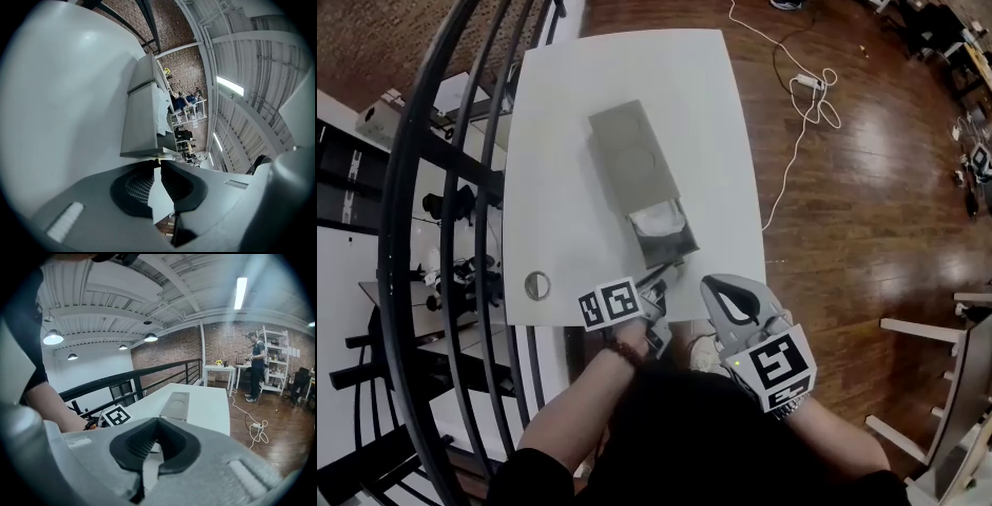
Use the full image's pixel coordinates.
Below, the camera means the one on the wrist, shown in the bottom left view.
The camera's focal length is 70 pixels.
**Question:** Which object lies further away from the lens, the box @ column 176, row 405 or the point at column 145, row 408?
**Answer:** the point at column 145, row 408

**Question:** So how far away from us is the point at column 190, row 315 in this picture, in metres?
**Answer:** about 1.897 metres

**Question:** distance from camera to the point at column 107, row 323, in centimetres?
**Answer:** about 206.8 centimetres

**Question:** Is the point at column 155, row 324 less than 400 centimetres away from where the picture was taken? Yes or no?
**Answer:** yes

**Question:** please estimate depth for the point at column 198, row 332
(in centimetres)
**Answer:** about 232.9 centimetres

